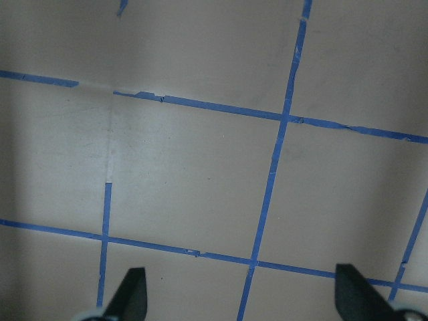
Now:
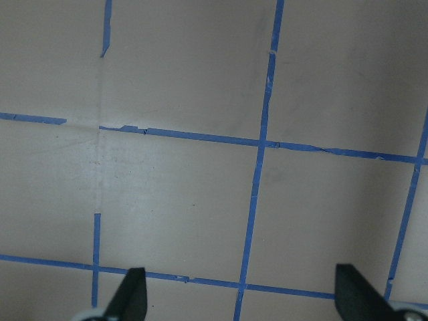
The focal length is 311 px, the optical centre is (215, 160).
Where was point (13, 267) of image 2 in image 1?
[20, 233]
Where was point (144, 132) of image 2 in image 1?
[161, 100]
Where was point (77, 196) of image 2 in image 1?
[88, 164]
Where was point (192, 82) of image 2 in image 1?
[215, 48]
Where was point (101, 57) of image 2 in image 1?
[118, 15]
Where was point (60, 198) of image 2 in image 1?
[70, 166]
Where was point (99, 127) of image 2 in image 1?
[114, 92]
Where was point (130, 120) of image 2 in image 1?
[147, 86]
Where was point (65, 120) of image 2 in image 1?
[77, 83]
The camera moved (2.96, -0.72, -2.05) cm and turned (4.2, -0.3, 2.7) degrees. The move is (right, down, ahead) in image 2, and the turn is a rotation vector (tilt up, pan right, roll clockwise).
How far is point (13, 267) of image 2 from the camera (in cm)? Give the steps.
In image 1: (20, 233)
Lens distortion: small
Corrected for the turn = (20, 233) rotated by (-4.2, 0.3, -2.7) degrees = (22, 267)
Disparity in x = 22 - 13 = 9 px, too small to triangulate
Estimated depth: about 52.7 cm
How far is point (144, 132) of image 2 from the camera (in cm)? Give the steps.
In image 1: (161, 100)
Lens distortion: small
Corrected for the turn = (161, 100) rotated by (-4.2, 0.3, -2.7) degrees = (161, 126)
Disparity in x = 161 - 144 = 17 px
Pixels from centre = 161 - 215 = -54 px
Depth = (focal length * move right - pixels from centre * move ahead) / disparity = (311 * 2.96 - (-54) * (-2.05)) / 17 = (920.56 - 110.7) / 17 = 809.86 / 17 = 47.6 cm
